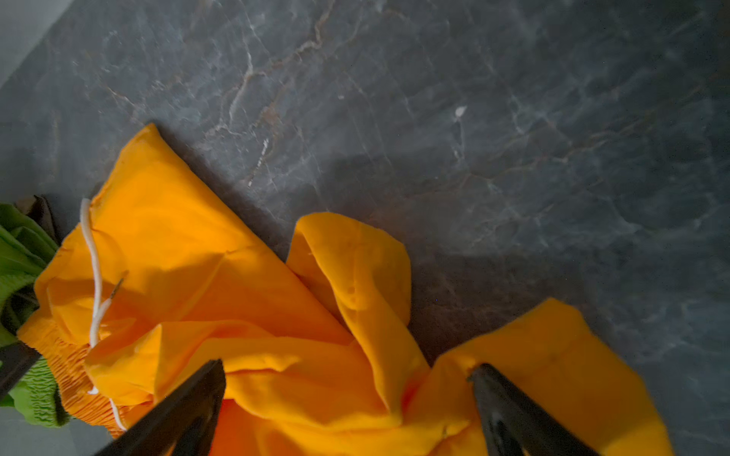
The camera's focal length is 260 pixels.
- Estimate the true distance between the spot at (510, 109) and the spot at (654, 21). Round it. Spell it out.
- four centimetres
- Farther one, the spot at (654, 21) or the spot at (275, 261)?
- the spot at (275, 261)
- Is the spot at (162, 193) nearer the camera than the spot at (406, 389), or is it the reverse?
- the spot at (406, 389)
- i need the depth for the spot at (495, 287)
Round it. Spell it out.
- twelve centimetres
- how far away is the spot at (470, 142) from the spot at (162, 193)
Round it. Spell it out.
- twenty centimetres
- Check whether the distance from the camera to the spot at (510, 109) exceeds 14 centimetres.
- no
